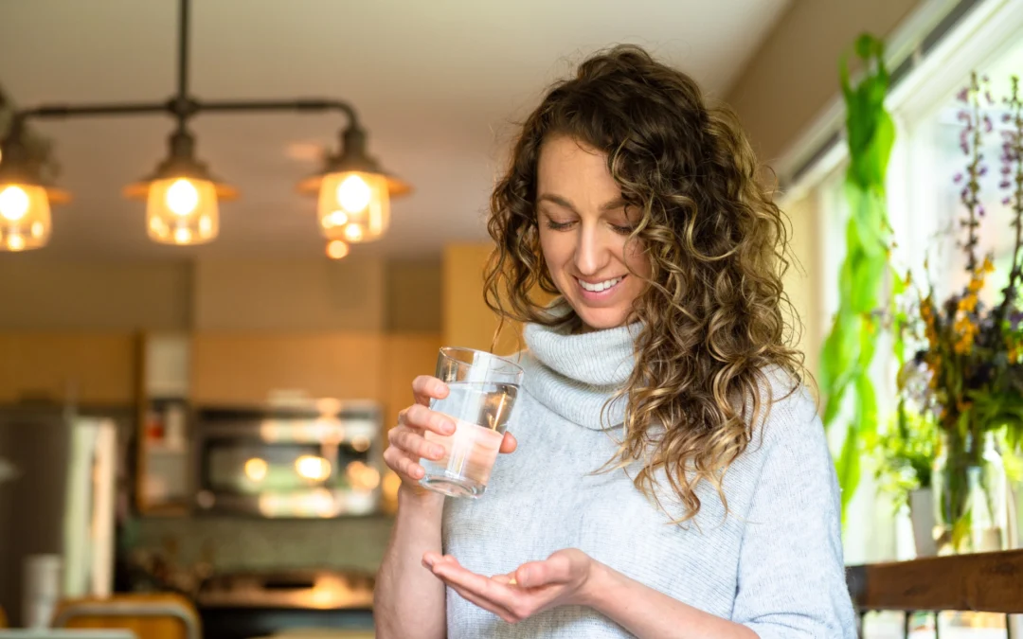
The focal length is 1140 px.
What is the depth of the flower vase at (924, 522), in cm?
209.0
